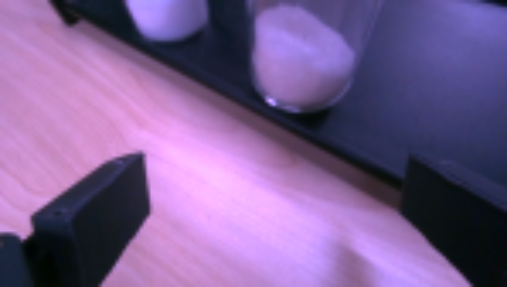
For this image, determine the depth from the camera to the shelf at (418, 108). approx. 0.153 metres
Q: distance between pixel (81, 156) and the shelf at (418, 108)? approx. 0.203 metres
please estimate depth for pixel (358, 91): approx. 0.161 metres
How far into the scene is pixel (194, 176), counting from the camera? approx. 0.146 metres
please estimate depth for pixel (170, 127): approx. 0.165 metres
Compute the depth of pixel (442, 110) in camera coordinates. approx. 0.152 metres
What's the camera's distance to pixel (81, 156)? approx. 0.155 metres
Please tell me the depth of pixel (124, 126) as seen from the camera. approx. 0.166 metres
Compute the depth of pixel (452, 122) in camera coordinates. approx. 0.147 metres
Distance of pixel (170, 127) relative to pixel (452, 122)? approx. 0.167 metres
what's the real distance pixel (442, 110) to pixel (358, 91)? approx. 0.048 metres
